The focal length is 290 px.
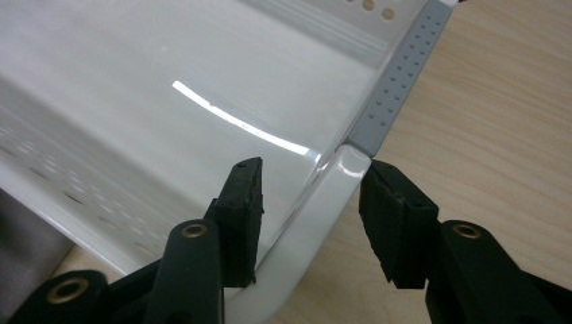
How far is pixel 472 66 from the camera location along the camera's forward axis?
8.49 inches

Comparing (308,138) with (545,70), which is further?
(545,70)

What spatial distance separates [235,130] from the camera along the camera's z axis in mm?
186

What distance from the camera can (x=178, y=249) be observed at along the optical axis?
6.1cm

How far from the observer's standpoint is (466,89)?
0.21 meters

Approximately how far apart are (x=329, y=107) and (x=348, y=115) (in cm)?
1.4

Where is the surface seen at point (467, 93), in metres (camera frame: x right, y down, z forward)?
(0.128, -0.048, 0.206)

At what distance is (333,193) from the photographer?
0.09 m

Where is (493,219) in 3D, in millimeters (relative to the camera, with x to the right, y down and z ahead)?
(122, 34, 171)

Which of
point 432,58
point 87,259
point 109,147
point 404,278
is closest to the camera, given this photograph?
point 404,278

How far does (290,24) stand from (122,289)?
211 mm

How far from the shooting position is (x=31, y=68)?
7.68 inches

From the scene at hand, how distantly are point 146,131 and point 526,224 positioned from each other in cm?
23.6

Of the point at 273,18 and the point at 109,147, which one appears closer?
the point at 109,147

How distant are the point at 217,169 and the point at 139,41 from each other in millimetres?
116

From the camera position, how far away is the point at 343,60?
0.21m

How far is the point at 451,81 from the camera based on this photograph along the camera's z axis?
0.686ft
